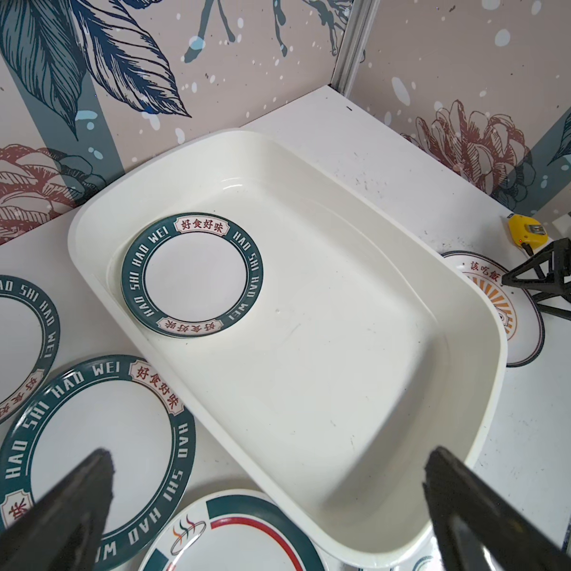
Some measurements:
> Please say whether the green-rimmed plate at pixel 192,266 lies to the right of the robot's hand. Write 1 for yes and 0 for no.
0
> Where's the lettered plate at pixel 106,405 relative to the claw, left or right?
Left
> Please report the distance between the lens and the lettered plate at pixel 106,405. Give it in cm. Round it. Spell it out.
Thirty-four centimetres
> Along the line the hand is pointing, how far ahead of the fingertips does the green-rimmed plate at pixel 192,266 lie? Give it in cm. Round it. Spell it out.
Thirty-three centimetres
